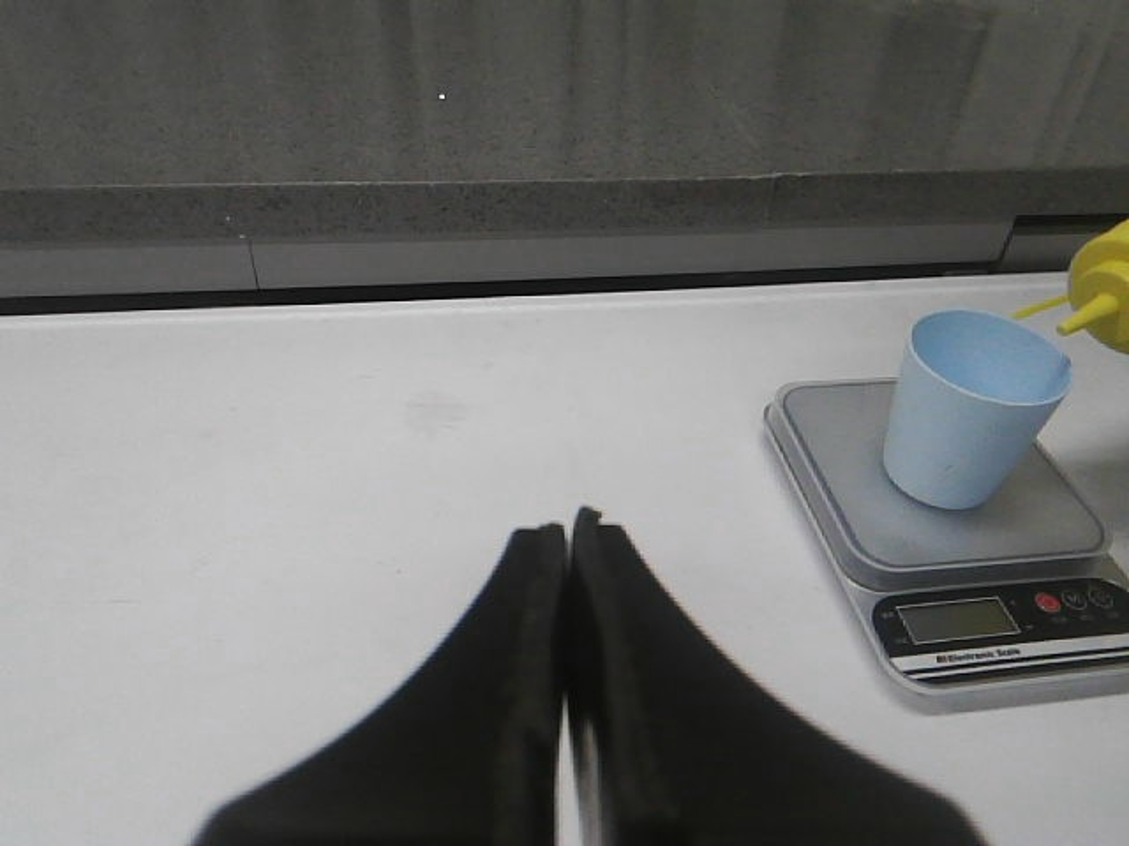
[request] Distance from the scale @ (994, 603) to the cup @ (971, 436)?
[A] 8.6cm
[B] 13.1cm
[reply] [A]
